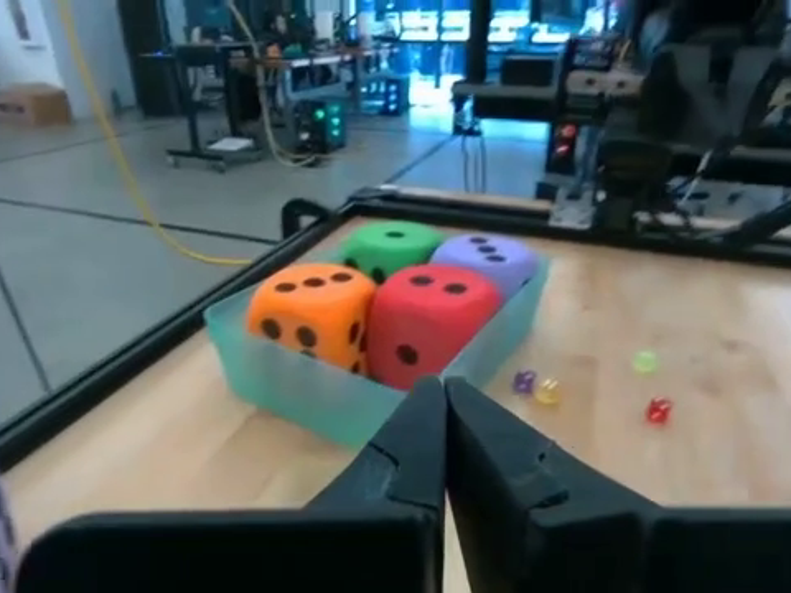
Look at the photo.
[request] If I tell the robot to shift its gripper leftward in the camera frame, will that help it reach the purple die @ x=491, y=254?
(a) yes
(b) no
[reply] (b) no
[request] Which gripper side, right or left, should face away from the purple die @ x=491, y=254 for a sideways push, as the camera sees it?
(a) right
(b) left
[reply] (b) left
